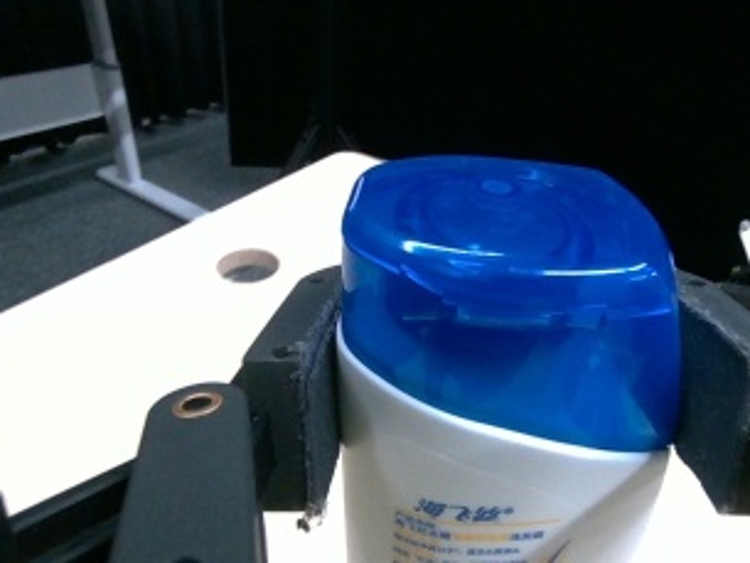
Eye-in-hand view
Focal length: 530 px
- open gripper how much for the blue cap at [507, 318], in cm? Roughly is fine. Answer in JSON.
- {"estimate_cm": 5}
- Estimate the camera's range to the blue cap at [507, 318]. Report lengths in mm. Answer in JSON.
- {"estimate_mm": 68}
